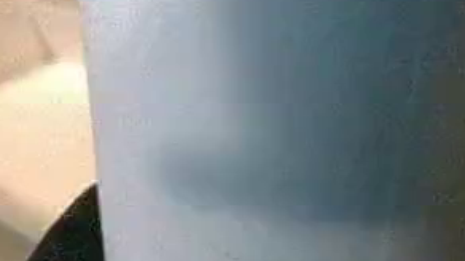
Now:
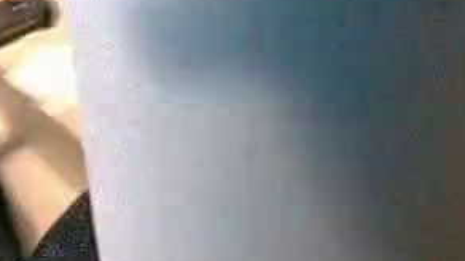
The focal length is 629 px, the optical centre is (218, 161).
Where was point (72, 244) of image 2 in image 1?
on the gripper
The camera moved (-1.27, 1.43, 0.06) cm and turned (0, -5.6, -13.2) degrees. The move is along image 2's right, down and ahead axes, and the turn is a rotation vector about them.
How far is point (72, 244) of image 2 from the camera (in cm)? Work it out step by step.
Match in image 1: it moves with the camera, so can't triangulate
Estimated depth ≈ 8.3 cm
